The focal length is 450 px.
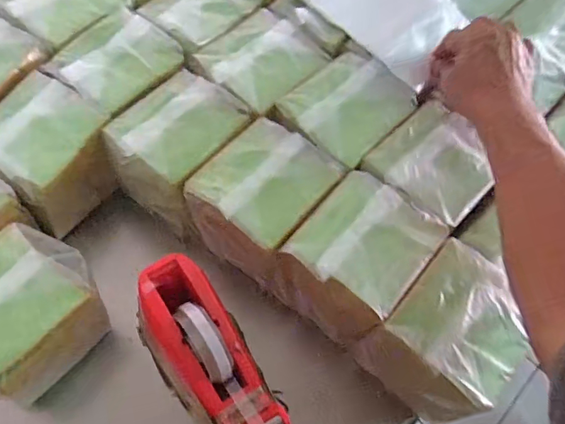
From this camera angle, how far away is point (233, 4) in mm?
601

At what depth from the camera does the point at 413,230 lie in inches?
18.35

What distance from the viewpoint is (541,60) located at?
606 millimetres

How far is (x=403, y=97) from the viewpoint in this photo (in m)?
0.569

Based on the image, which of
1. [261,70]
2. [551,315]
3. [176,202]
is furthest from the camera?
[261,70]

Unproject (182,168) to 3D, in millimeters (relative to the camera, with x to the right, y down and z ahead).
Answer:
(-106, -44, 473)

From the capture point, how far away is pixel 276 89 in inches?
21.11

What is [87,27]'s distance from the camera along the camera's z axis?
1.801 ft

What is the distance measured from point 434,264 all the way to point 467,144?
150 millimetres

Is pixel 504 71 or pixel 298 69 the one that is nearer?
pixel 504 71

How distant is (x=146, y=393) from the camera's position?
51.9 centimetres

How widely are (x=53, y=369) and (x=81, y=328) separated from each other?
0.049 m

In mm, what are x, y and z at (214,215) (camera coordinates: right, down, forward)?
(-70, 6, 455)

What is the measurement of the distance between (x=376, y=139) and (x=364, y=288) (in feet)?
0.597

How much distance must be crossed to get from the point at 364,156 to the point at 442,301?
17.3 cm

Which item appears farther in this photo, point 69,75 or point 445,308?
point 69,75

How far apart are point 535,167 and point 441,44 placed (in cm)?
21.1

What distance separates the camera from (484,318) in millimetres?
427

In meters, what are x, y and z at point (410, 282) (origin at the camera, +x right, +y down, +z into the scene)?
(0.116, 0.069, 0.441)

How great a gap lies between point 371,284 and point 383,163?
5.55 inches

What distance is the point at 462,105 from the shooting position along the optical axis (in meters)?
0.509

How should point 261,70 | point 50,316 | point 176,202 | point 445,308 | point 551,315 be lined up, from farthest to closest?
point 261,70 → point 176,202 → point 445,308 → point 50,316 → point 551,315
